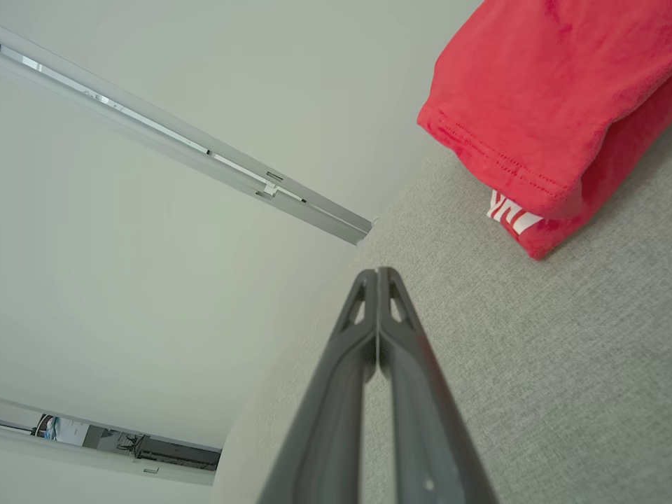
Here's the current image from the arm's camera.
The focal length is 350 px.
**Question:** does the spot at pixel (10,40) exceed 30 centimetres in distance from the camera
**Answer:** yep

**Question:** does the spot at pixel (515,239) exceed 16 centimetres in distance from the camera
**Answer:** yep

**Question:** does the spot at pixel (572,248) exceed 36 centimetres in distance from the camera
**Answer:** nope

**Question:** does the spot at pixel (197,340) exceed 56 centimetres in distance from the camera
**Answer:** yep

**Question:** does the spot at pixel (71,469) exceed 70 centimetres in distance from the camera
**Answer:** yep

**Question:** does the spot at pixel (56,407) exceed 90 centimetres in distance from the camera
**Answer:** yep

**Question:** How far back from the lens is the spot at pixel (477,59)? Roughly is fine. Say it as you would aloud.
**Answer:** twenty-two centimetres

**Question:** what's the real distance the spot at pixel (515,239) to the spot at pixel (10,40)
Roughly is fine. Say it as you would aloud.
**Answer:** eighty-eight centimetres

